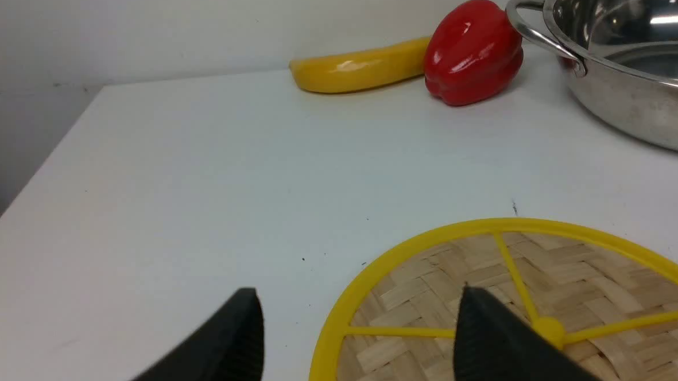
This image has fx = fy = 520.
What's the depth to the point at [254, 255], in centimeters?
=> 33.0
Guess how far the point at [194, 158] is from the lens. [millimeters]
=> 427
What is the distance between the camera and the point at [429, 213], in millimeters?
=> 343
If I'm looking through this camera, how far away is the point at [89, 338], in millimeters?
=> 292
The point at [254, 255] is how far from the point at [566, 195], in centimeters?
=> 20.8
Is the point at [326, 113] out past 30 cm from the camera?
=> yes
